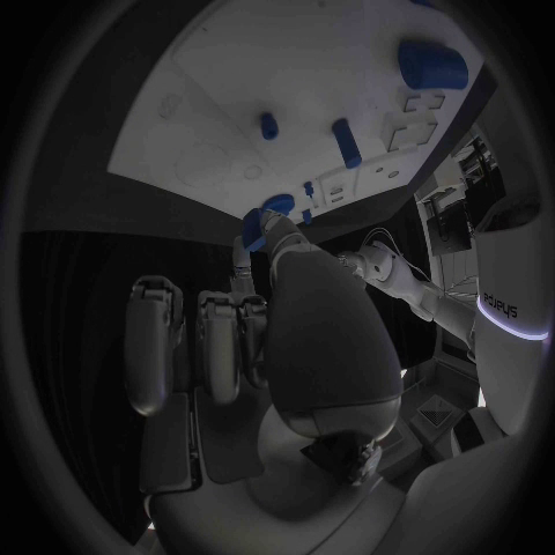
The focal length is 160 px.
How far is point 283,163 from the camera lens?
0.522 feet

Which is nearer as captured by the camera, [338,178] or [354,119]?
[354,119]

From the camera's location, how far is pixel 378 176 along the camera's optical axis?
0.736 ft

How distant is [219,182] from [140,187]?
10.0 centimetres

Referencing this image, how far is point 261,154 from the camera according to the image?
13.9cm

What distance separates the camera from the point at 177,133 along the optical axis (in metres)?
0.10

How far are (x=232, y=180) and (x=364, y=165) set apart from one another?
0.20 meters

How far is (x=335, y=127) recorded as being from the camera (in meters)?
0.11

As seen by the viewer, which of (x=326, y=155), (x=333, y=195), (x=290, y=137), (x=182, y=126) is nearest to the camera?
(x=182, y=126)

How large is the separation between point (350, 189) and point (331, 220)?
0.19 meters

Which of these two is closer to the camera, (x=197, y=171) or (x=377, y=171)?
(x=197, y=171)

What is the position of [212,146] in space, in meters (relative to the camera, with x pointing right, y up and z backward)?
(-0.058, 0.100, -0.124)

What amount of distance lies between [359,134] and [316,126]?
0.07 m

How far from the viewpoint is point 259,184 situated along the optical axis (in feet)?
0.69

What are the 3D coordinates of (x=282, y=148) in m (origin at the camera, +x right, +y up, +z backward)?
(0.010, 0.102, -0.138)

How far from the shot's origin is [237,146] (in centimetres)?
13.5

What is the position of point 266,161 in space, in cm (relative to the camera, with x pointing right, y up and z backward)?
(-0.6, 9.9, -15.2)

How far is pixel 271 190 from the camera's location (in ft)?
0.76

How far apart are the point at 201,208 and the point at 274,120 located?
0.576ft

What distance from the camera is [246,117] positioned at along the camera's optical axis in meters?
0.10

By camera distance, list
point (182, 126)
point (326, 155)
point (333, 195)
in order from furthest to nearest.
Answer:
point (333, 195), point (326, 155), point (182, 126)

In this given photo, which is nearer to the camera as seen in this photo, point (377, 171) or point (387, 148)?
point (387, 148)

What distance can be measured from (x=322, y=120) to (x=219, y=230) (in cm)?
27.3
